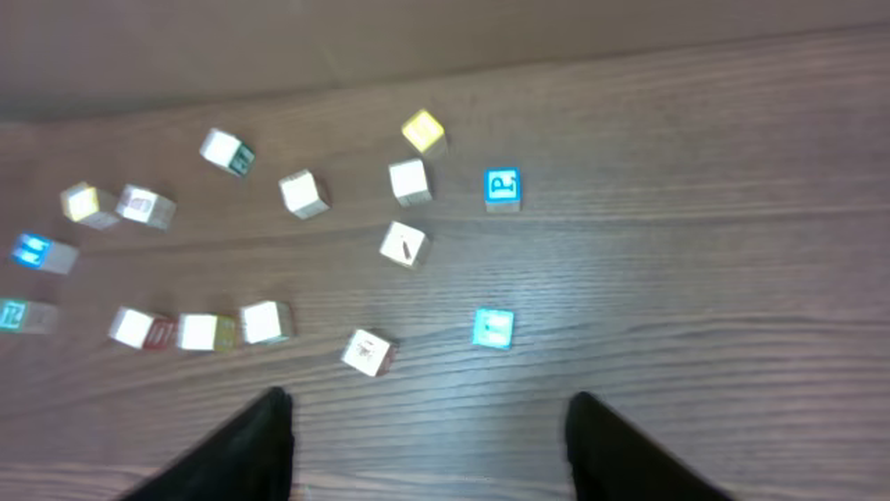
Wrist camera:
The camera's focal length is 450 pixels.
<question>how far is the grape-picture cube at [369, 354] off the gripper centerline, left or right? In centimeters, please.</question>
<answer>I need to move sideways to line up with the grape-picture cube at [369, 354], and the move is 6.1 cm left.</answer>
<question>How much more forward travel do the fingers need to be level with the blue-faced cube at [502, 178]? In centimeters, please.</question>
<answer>Projected onto the approach axis, the distance from the fingertips to the blue-faced cube at [502, 178] comes to 30.7 cm.</answer>
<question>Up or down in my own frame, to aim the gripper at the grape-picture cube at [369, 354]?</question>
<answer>In the gripper's frame, pointing straight at the grape-picture cube at [369, 354] requires the gripper to move down.</answer>
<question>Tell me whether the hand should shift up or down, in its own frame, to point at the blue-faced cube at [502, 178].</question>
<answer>In the gripper frame, pointing straight at the blue-faced cube at [502, 178] requires the gripper to move down.</answer>
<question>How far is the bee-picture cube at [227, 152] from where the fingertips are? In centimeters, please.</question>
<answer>The bee-picture cube at [227, 152] lies roughly 42.8 cm from the fingertips.</answer>
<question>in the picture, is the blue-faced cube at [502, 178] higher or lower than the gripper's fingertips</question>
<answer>The blue-faced cube at [502, 178] is higher in the picture.</answer>
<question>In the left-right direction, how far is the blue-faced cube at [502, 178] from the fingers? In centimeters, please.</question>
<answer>I need to move sideways to line up with the blue-faced cube at [502, 178], and the move is 5.1 cm right.</answer>
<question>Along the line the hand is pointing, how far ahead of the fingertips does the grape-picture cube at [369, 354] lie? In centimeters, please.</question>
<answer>In the pointing direction, the distance still to close between the jaws and the grape-picture cube at [369, 354] is 23.0 cm.</answer>
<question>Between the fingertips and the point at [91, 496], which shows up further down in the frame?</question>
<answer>In the frame, the point at [91, 496] appears further down.</answer>
